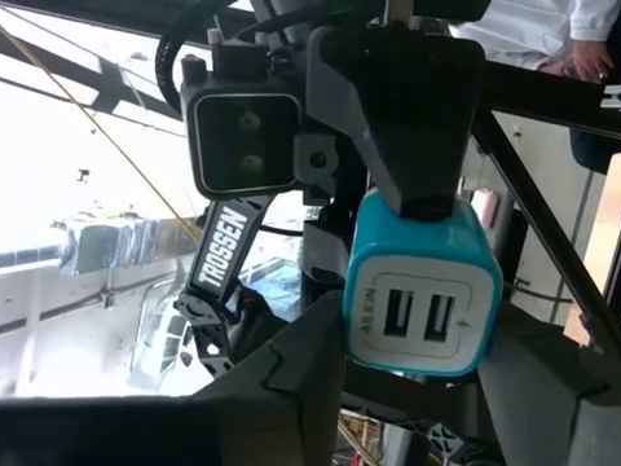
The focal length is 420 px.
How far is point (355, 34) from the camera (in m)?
0.14
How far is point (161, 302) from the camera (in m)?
2.75
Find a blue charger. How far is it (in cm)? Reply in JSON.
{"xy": [424, 278], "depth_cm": 8.5}
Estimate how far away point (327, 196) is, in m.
0.20
